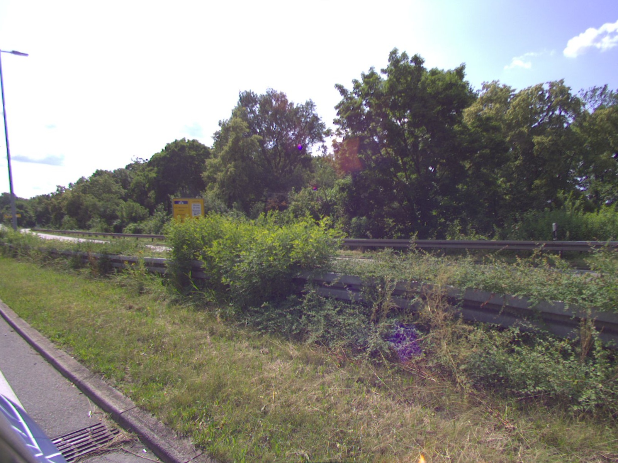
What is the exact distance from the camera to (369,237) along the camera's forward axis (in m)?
19.0

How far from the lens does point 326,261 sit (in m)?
5.00

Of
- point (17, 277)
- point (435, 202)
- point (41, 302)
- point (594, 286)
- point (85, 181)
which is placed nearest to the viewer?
point (594, 286)

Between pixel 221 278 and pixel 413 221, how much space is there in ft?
49.0

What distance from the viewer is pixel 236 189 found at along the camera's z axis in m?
38.7

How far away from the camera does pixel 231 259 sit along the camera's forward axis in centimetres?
537

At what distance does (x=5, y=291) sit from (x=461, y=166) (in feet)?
52.9

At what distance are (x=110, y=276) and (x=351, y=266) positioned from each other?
7569 mm

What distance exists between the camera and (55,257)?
43.0 ft

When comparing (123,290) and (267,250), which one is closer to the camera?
(267,250)

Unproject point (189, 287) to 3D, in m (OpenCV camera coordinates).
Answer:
(-2.03, 0.92, 6.65)

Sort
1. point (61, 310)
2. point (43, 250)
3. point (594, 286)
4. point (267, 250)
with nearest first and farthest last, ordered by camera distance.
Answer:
point (594, 286), point (267, 250), point (61, 310), point (43, 250)

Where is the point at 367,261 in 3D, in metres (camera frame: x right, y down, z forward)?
(0.78, 0.39, 5.11)

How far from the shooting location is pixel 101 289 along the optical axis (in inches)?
335

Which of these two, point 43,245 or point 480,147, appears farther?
point 480,147

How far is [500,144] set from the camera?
16.0 meters

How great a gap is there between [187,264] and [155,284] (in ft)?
3.37

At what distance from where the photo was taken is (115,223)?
2212 inches

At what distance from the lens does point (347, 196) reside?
2212 cm

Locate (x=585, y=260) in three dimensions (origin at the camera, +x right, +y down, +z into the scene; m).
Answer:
(9.12, 0.92, 12.27)

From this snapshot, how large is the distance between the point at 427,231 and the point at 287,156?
95.1ft

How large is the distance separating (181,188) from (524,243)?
6441cm
